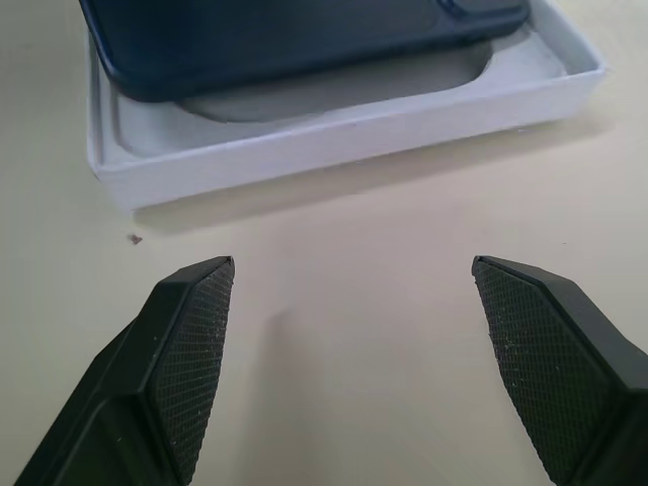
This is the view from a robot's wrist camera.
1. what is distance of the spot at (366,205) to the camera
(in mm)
149 mm.
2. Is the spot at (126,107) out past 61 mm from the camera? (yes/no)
Yes.
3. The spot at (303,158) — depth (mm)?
139 mm.
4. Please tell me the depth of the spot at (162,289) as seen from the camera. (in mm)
73 mm.
